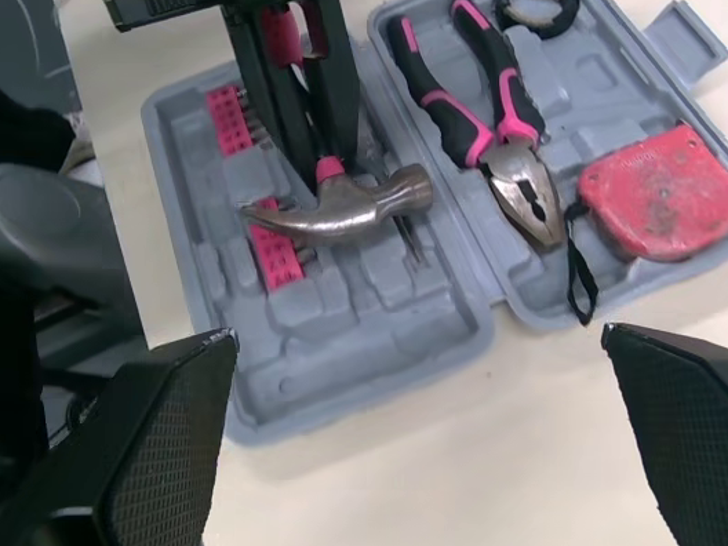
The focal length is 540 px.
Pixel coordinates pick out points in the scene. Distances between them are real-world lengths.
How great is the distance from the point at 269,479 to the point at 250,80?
0.161m

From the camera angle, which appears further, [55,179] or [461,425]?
[55,179]

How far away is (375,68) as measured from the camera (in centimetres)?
29.3

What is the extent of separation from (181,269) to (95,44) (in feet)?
0.635

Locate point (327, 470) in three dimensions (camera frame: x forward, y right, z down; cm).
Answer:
(22.4, -1.5, 8.3)

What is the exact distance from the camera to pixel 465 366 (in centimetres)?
22.4

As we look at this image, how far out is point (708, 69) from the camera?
0.253 metres

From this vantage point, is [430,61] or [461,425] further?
[430,61]

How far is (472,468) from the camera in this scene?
0.217 m

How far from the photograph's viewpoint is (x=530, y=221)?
240mm

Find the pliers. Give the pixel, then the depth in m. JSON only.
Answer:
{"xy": [521, 175], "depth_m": 0.250}

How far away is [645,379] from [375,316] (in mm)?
160

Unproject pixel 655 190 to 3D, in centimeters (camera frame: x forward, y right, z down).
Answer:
(23.2, 12.6, -3.5)

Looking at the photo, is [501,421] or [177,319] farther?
[177,319]

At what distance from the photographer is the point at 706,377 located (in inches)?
2.76

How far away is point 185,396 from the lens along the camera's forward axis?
0.076m

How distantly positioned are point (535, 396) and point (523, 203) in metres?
0.085

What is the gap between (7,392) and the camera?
30.9 cm

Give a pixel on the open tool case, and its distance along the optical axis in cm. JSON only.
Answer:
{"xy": [355, 359], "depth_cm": 23.7}
